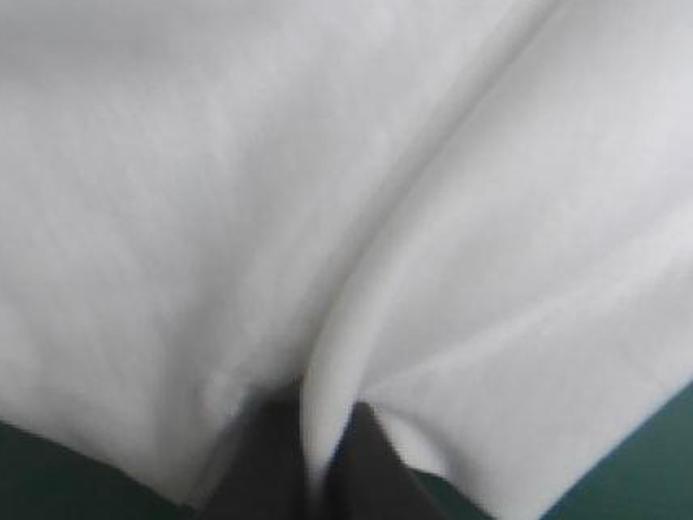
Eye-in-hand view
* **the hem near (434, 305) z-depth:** 4.4 inches.
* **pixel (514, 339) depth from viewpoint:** 4.6 inches.
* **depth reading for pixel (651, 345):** 4.5 inches.
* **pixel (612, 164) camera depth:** 4.2 inches.
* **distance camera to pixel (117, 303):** 4.3 inches.
